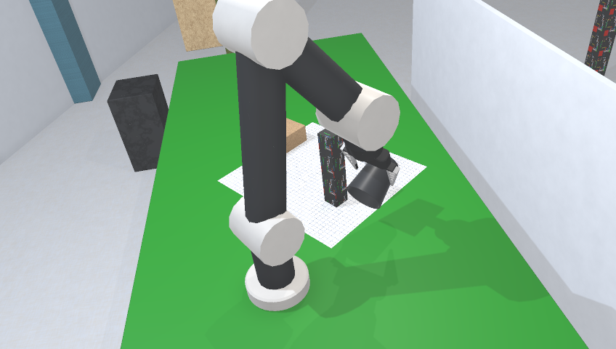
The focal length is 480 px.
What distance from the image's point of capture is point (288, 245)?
0.880 m

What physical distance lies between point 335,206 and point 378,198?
19.0cm

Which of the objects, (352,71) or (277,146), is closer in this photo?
(277,146)

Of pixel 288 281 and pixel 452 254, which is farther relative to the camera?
pixel 452 254

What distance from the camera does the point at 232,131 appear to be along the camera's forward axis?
1556 millimetres

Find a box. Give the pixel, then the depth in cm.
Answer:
(333,167), 111.6 cm

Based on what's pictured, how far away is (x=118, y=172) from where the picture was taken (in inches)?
108.97

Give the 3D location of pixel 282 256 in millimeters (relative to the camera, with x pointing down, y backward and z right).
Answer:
(152, -884, -47)

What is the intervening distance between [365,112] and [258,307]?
1.493ft

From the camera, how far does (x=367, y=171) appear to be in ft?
3.398

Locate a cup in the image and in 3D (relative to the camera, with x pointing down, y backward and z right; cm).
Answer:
(371,185), at (2.4, -101.5, 13.6)

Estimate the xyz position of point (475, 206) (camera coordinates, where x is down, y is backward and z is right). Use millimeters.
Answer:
(76, -1139, 402)

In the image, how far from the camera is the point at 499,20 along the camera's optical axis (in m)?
1.406

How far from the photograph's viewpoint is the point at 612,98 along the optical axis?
1.001 metres

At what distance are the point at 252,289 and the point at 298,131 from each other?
0.590 meters

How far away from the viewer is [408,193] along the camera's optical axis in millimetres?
1205

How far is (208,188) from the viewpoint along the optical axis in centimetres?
131.2

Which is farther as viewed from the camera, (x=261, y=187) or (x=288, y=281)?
(x=288, y=281)

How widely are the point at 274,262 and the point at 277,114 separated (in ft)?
0.928
